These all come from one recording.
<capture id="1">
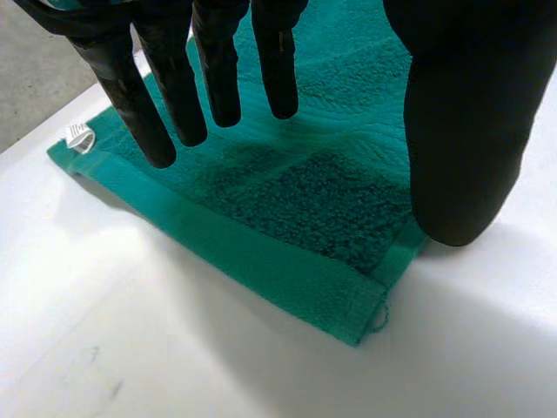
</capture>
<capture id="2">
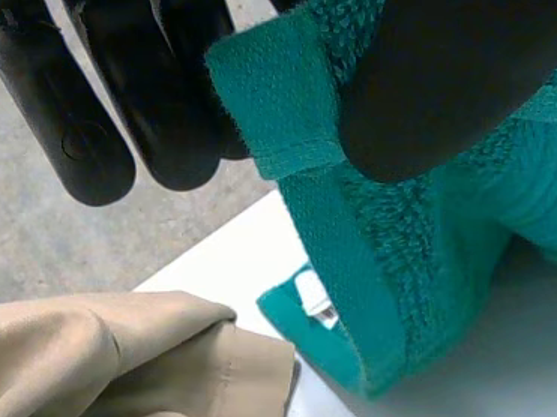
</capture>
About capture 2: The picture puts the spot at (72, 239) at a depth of 62 cm.
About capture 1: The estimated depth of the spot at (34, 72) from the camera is 53 cm.
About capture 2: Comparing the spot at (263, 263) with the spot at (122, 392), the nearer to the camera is the spot at (122, 392).
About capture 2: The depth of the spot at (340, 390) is 27 cm.
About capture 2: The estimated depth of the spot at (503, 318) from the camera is 25 cm.
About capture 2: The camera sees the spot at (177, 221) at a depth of 64 cm.
